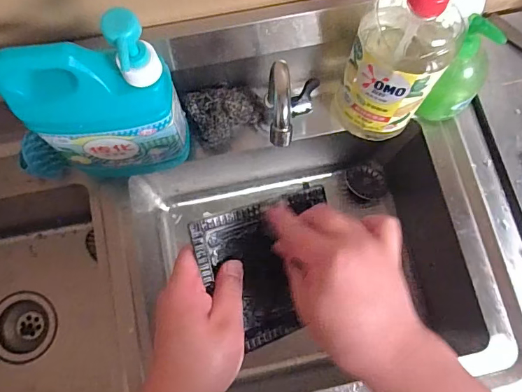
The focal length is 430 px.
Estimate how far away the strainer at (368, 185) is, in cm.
78.6
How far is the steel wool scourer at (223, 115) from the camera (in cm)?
56.8
